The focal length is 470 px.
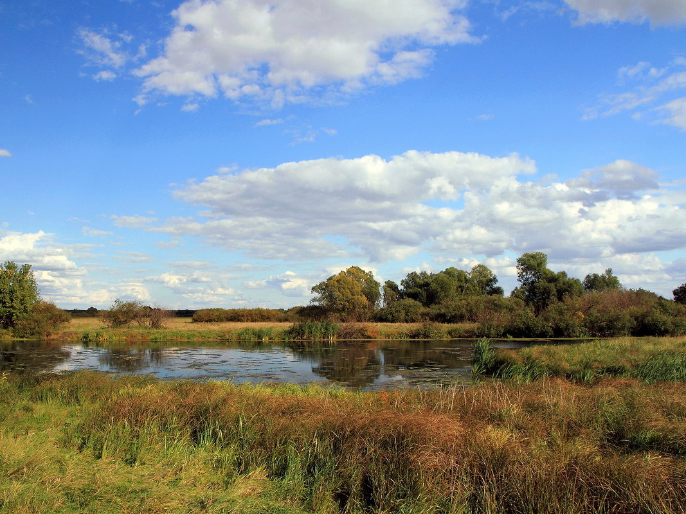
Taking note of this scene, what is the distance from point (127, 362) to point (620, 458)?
978 inches

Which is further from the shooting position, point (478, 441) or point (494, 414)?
point (494, 414)

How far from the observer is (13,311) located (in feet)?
129

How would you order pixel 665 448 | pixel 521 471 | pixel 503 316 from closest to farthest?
pixel 521 471
pixel 665 448
pixel 503 316

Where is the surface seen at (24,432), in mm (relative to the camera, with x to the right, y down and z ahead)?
(-5479, 3026, 8165)

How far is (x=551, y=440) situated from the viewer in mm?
6859

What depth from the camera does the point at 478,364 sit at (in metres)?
20.0

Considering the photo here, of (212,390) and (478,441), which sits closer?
(478,441)

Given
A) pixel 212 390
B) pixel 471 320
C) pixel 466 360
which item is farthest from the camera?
pixel 471 320

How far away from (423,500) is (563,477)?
1.63 metres

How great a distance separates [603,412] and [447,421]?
334cm

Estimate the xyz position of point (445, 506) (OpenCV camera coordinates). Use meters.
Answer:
(1.18, 2.86, 5.35)

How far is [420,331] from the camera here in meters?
41.8

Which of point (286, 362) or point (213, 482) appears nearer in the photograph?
point (213, 482)

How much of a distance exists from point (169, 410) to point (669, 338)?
2647 centimetres

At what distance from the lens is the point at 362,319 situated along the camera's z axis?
55810 mm

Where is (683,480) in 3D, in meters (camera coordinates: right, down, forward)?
(3.80, 2.50, 5.19)

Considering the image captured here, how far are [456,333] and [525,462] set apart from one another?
38311 mm

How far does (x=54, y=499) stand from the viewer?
5244 millimetres

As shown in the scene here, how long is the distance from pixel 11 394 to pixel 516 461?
11.3 m

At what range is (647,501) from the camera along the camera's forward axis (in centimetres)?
481

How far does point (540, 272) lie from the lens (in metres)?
68.0

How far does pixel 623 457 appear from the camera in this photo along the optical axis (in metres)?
6.05
